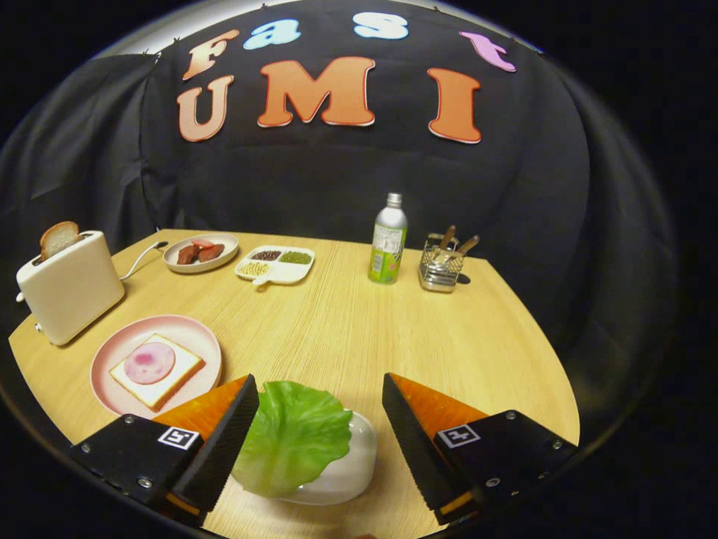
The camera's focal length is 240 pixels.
[request] The surface at (125,340) vs the surface at (155,410): how much deeper into the scene is the first (m)? Digits only.
[reply] 0.077
[request] So how far away from us is the surface at (479,403) in this picture (m)? Digits only.
[reply] 0.243
[request] Quick one: depth of the surface at (143,260) (m)? Digits only.
[reply] 0.501
[request] How far away from the viewer does the surface at (122,298) sit (m)? Digits only.
[reply] 0.338
[request] Please compare the surface at (458,214) and the surface at (175,433) and say which is nearer to the camera.
[reply] surface at (175,433)
[request] How much distance lies between the surface at (175,433) and the surface at (125,340), point to point (m)? Digits only.
[reply] 0.337
